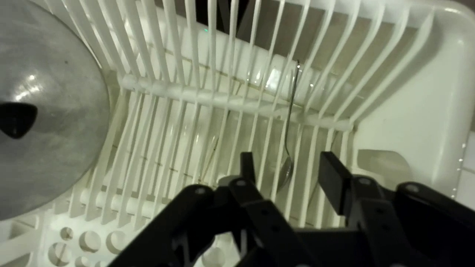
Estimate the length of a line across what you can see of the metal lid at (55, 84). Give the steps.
True size ≈ 14.1 cm
Edges: (55, 16), (55, 198)
Size in pixels = 198 - 16 = 182 px
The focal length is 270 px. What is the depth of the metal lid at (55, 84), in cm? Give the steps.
Depth = focal length × true size / size in pixels = 270 × 14.1 / 182 = 20.9 cm
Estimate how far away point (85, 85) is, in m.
0.23
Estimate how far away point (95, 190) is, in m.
0.27
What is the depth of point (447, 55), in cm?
17.8
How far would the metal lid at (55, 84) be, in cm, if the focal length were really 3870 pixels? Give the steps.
Depth = focal length × true size / size in pixels = 3870 × 14.1 / 182 = 299.8 cm
